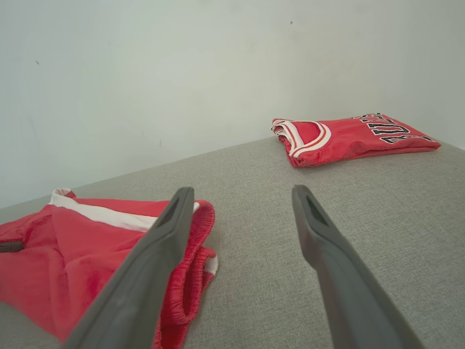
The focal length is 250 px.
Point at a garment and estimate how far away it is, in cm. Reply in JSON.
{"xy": [326, 142], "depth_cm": 35.4}
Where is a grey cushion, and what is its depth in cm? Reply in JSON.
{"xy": [458, 231], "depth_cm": 22.6}
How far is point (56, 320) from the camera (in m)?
0.20
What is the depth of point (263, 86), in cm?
62.8
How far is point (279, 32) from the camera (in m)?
0.58
